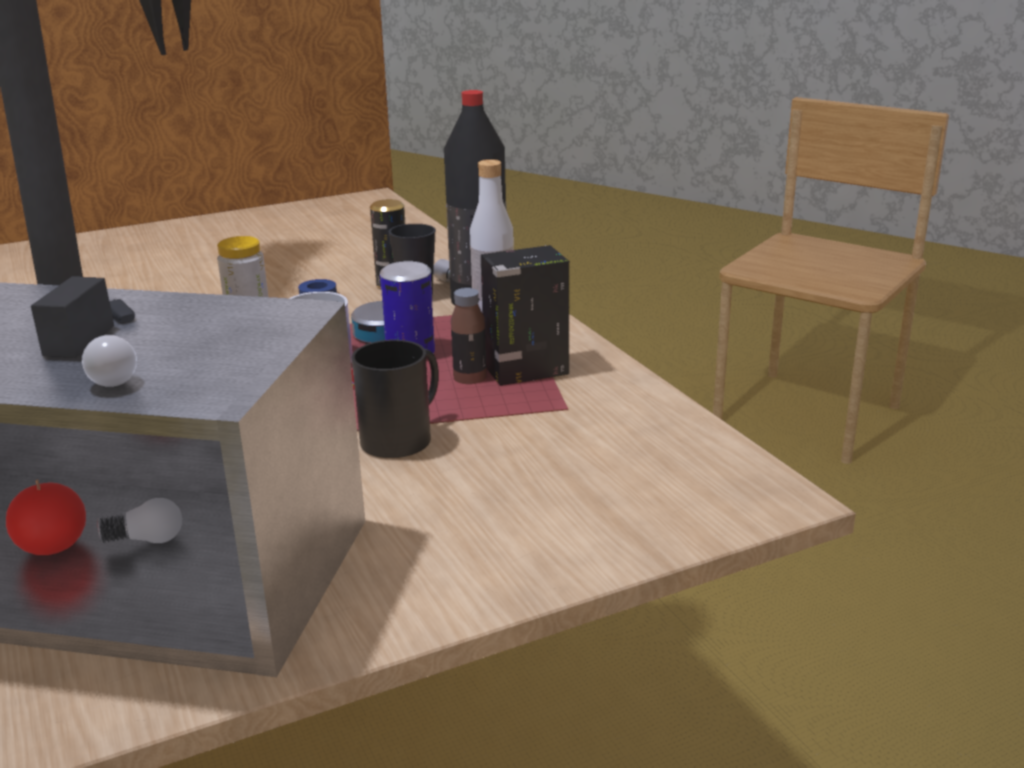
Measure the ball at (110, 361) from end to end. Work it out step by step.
True span: about 3.9 cm
Edges: (91, 342), (128, 379)
Apparent span = sqrt((128 - 91)^2 + (379 - 342)^2) = 52 px
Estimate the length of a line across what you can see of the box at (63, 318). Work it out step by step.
True span: about 6.7 cm
Edges: (35, 325), (110, 309)
Apparent span = sqrt((110 - 35)^2 + (325 - 309)^2) = 77 px
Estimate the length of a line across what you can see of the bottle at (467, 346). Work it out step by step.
True span: about 12.2 cm
Edges: (466, 288), (469, 383)
Apparent span = sqrt((469 - 466)^2 + (383 - 288)^2) = 95 px
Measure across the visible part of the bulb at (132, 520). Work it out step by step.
True span: about 7.7 cm
Edges: (97, 520), (181, 520)
Apparent span = 181 - 97 = 84 px
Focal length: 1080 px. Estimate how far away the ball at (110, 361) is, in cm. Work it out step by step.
Depth = focal length * true span / apparent span = 1080 * 3.9 / 52 = 81.0 cm
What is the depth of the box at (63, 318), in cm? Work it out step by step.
Depth = focal length * true span / apparent span = 1080 * 6.7 / 77 = 94.0 cm
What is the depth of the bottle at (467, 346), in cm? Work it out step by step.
Depth = focal length * true span / apparent span = 1080 * 12.2 / 95 = 138.7 cm
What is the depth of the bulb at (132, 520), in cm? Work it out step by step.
Depth = focal length * true span / apparent span = 1080 * 7.7 / 84 = 99.0 cm
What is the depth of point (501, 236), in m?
1.477
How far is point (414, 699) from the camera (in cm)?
208.8
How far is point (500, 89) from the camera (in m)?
5.474
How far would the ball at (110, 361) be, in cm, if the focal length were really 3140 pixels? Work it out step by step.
Depth = focal length * true span / apparent span = 3140 * 3.9 / 52 = 235.5 cm
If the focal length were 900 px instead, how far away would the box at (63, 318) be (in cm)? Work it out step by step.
Depth = focal length * true span / apparent span = 900 * 6.7 / 77 = 78.3 cm
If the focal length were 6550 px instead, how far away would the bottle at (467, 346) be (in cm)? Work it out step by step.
Depth = focal length * true span / apparent span = 6550 * 12.2 / 95 = 841.2 cm
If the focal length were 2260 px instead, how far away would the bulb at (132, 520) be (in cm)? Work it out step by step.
Depth = focal length * true span / apparent span = 2260 * 7.7 / 84 = 207.2 cm
